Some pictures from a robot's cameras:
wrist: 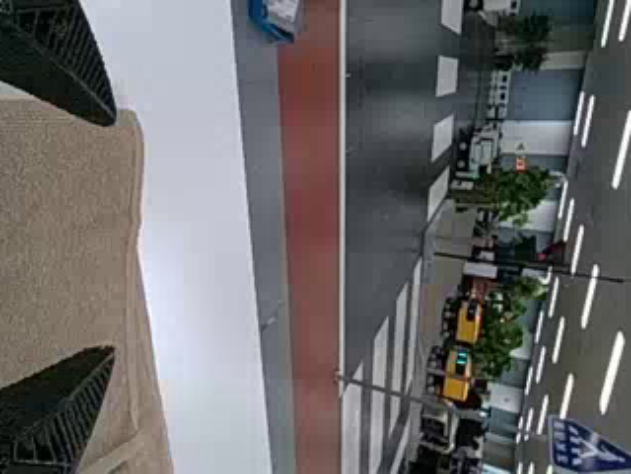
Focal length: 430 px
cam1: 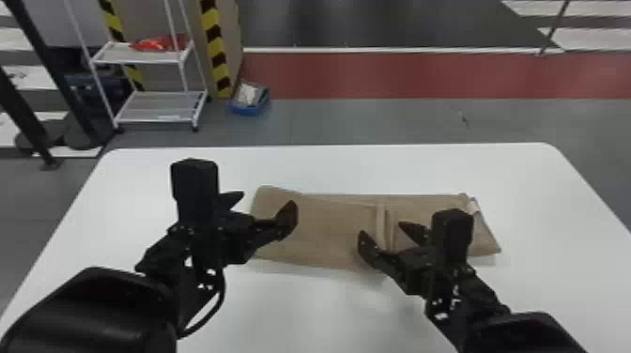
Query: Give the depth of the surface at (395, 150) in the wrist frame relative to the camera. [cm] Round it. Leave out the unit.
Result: 433
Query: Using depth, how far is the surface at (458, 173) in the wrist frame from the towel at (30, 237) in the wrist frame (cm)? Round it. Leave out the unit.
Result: 891
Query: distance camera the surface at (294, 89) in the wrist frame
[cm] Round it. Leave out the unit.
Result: 236
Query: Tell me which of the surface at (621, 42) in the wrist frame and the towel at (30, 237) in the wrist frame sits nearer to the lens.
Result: towel at (30, 237) in the wrist frame
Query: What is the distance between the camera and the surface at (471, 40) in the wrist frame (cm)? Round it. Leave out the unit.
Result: 842
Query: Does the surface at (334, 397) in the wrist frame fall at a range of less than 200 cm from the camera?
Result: no
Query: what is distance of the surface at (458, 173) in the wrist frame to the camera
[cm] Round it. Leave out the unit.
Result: 856
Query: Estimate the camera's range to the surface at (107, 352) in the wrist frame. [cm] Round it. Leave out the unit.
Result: 20
